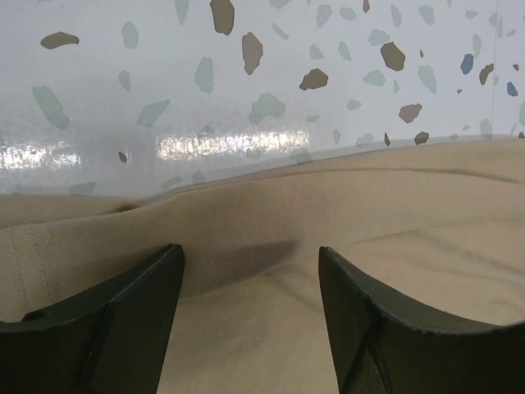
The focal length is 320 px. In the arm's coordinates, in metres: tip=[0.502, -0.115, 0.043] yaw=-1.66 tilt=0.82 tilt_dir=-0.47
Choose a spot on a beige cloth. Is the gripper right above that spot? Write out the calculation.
Beige cloth: at (427, 217)
Going straight down, the gripper lands at: (238, 244)
Error right in the picture ≈ 0.135 m
Error up in the picture ≈ 0.006 m
Picture right, in the arm's axes = (cos(yaw), sin(yaw)) = (cos(-1.66), sin(-1.66)) = (-0.089, -0.996)
Picture up, in the arm's axes = (-sin(yaw), cos(yaw)) = (0.996, -0.089)
Move = error right * picture right + error up * picture up = 0.135 * (-0.089, -0.996) + 0.006 * (0.996, -0.089) = (-0.006, -0.135) m
Goal = tip + move = (0.502, -0.115) + (-0.006, -0.135) = (0.496, -0.250) m
Distance to move = sqrt((-0.006)^2 + (-0.135)^2) = 0.135 m
Lined up (within 0.02 m)? 0.135 >= 0.02, so no
